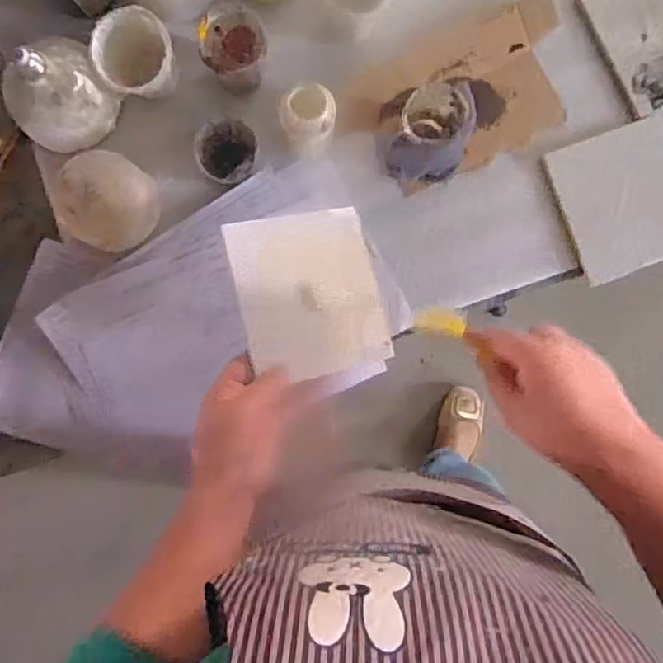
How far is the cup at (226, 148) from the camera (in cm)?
62.1
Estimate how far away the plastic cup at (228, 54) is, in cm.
60.2
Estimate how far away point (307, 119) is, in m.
0.58
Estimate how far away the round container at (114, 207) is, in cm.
60.8
